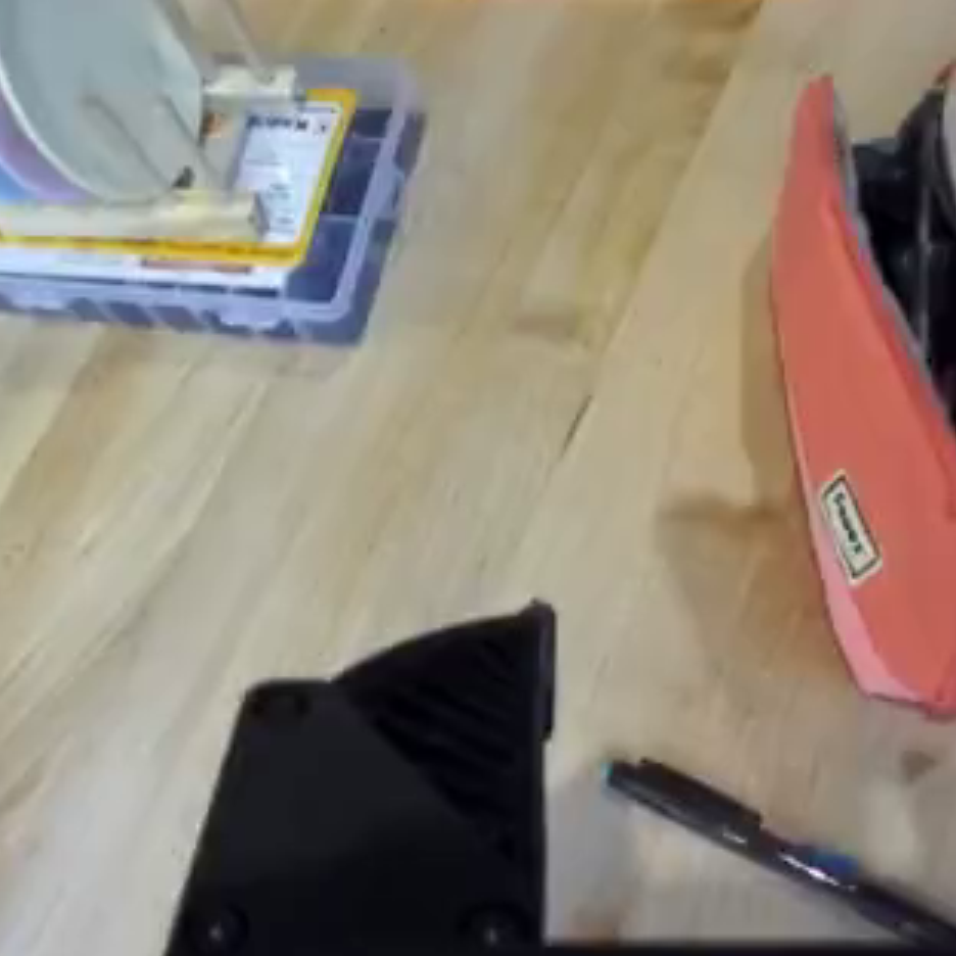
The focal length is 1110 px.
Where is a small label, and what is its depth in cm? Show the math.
Location: (853, 540)
Endpoints: (829, 483), (867, 573)
Span in the image = sqrt((867 - 829)^2 + (573 - 483)^2) = 98 px
Real span: about 3.5 cm
Distance = focal length * real span / span in the image = 1110 * 3.5 / 98 = 39.6 cm
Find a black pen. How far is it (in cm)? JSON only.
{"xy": [657, 785], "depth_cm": 39.4}
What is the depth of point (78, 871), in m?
0.423
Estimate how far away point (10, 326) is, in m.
0.525
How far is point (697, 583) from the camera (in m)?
0.428
